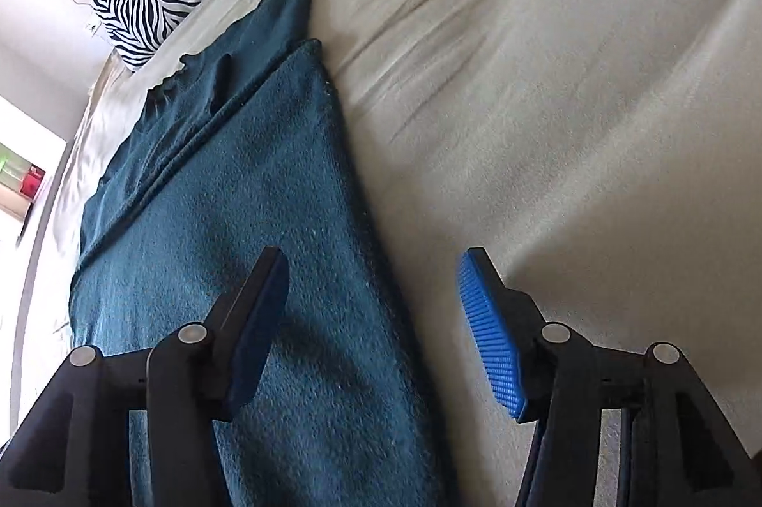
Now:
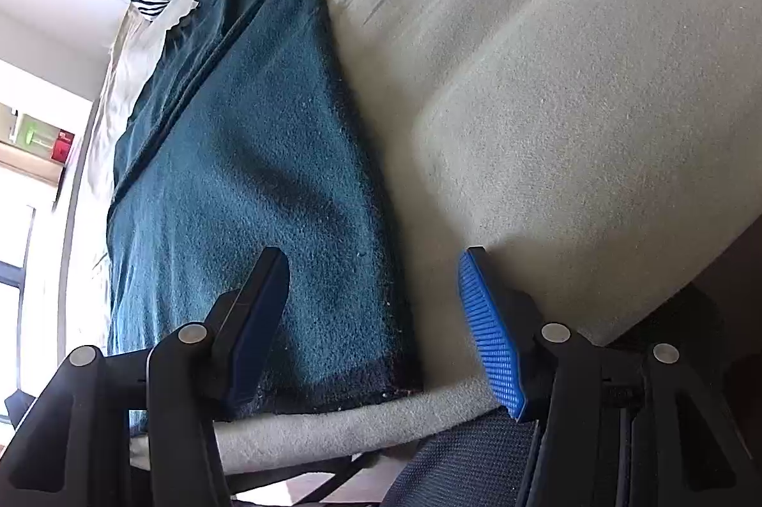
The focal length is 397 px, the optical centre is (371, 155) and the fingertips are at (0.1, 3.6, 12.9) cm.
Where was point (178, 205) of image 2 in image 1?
[151, 304]
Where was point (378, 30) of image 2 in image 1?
[411, 151]
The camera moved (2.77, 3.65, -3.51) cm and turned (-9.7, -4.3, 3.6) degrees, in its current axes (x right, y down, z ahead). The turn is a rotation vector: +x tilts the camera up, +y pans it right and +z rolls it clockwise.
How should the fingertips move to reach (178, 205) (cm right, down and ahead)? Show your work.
Match in image 1: (151, 304)
Lens distortion: too large to triangulate
Estimated depth ≈ 31.8 cm
Right of the camera ≈ -17.0 cm
Down from the camera ≈ 4.4 cm
From the fingertips = (right, down, depth) − fingertips = (-17.0, 4.4, 31.8) − (0.1, 3.6, 12.9) = (-17.1, 0.8, 18.9) cm
Between the fingers? no
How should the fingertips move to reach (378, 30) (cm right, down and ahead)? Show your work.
Match in image 1: (411, 151)
Lens distortion: small
With the camera's turn undone = (411, 151) rotated by (9.7, 4.3, -3.6) degrees = (440, 79)
Parallax in x = 440 − 378 = 62 px
Pixels from centre = 440 − 371 = 69 px
Depth = (focal length × move right − pixels from centre × move ahead) ÷ parallax = (397 × 2.77 − 69 × (-3.51)) ÷ 62 = (1099.69 − (-242.19)) ÷ 62 = 1341.88 ÷ 62 = 21.6 cm
Right of the camera ≈ 0.4 cm
Down from the camera ≈ -7.1 cm
From the fingertips = (right, down, depth) − fingertips = (0.4, -7.1, 21.6) − (0.1, 3.6, 12.9) = (0.3, -10.7, 8.7) cm
Between the fingers? no
